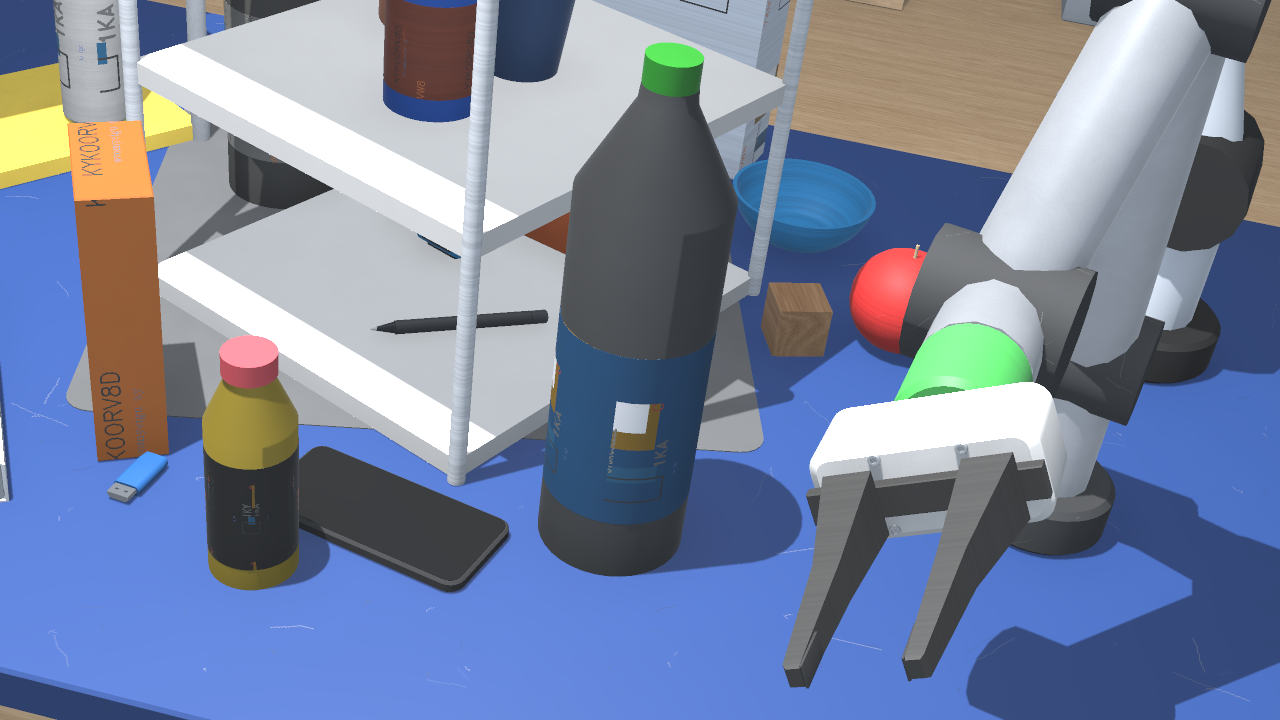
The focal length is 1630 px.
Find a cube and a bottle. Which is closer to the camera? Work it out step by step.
Cube: pixel (796, 319), depth ≈ 115.3 cm
Bottle: pixel (251, 469), depth ≈ 86.4 cm
Depths: 86.4 < 115.3
Closer to the camera: bottle
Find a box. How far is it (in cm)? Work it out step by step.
Position in the image: (119, 287)
Endpoints: (106, 122), (137, 456)
Apparent size = √((137 - 106)² + (456 - 122)²) = 335 px
Actual size ≈ 20.1 cm
Depth = focal length × actual size / apparent size = 1630 × 20.1 / 335 = 97.8 cm
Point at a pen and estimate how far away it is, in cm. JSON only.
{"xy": [451, 322], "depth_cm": 111.4}
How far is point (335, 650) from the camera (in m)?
0.881
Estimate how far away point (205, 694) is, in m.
0.845
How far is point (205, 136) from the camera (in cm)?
133.0
